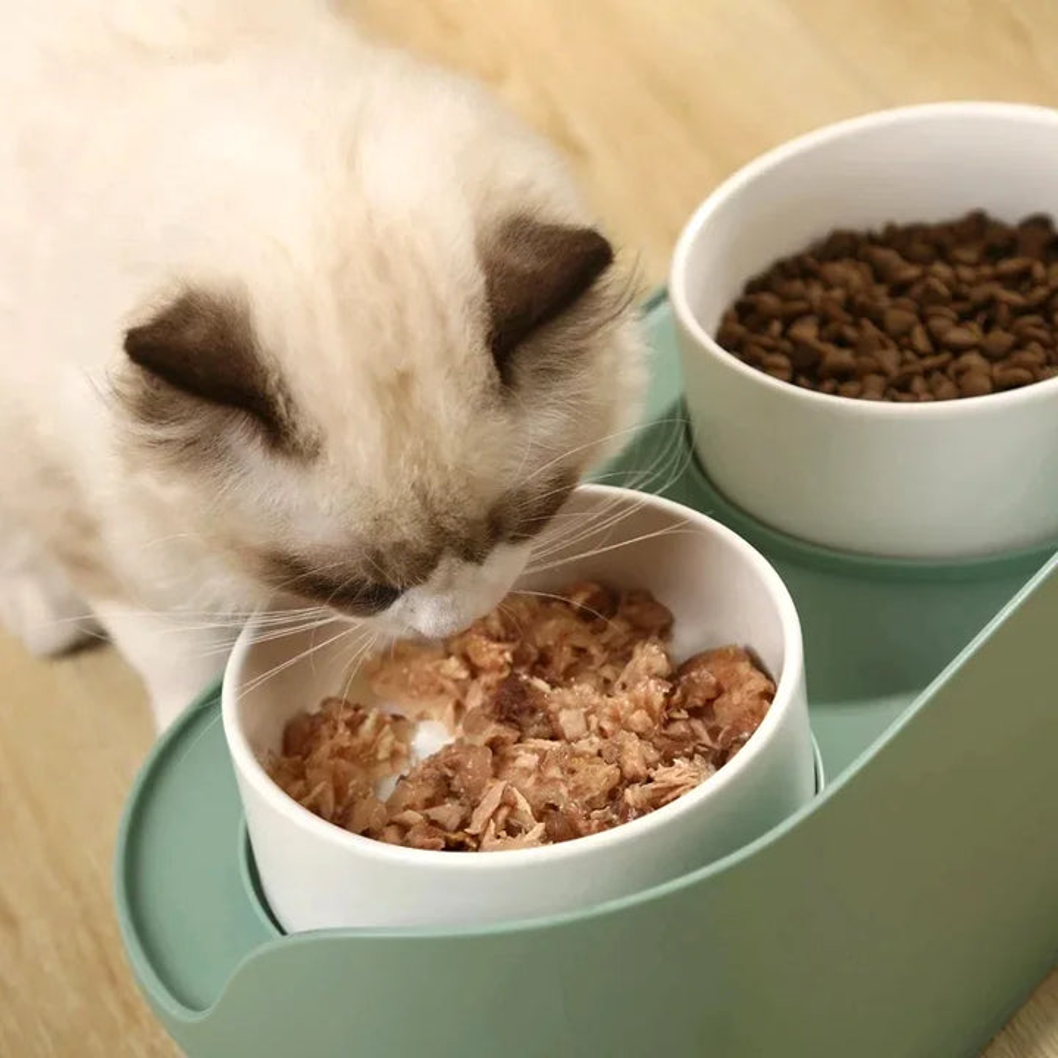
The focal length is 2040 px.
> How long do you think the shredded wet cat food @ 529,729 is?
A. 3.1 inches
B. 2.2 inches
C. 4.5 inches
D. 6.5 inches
C
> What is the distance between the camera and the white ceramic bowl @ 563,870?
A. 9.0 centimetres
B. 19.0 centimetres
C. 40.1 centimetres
C
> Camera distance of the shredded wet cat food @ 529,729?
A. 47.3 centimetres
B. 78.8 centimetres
A
